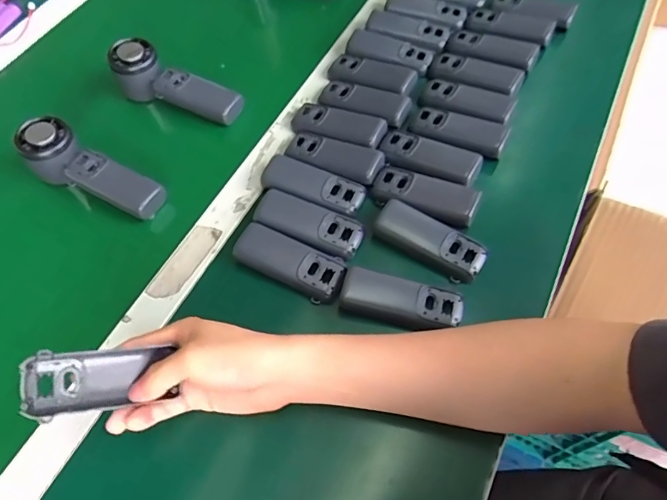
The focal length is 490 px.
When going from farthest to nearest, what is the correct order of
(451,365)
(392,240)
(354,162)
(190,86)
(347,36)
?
(347,36) → (190,86) → (354,162) → (392,240) → (451,365)

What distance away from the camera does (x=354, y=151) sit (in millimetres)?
515

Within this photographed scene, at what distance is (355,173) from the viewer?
19.75 inches

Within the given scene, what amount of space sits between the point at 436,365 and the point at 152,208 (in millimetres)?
322

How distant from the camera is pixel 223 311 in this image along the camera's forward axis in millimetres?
485

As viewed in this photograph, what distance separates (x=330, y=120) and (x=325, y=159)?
55 mm

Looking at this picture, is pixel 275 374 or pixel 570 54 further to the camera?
pixel 570 54

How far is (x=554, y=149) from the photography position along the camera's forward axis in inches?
34.70

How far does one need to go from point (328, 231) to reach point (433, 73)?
0.253 m

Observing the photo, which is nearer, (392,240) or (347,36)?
(392,240)

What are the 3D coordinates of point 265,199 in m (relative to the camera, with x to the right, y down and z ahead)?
(-0.068, -0.050, 0.488)

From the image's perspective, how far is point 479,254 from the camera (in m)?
0.448

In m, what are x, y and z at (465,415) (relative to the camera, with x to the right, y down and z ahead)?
(0.096, 0.121, 0.359)

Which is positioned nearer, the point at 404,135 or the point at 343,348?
the point at 343,348

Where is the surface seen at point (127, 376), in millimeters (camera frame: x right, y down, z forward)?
(-154, 95, 367)

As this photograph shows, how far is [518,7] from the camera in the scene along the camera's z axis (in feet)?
1.983

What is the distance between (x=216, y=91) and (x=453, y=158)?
0.282 m

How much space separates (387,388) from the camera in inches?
14.28

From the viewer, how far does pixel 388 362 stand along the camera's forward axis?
1.186 feet

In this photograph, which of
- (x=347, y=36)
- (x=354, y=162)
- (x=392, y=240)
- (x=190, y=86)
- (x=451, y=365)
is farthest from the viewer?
(x=347, y=36)

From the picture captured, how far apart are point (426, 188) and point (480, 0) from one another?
317 millimetres

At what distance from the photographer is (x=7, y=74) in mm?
742
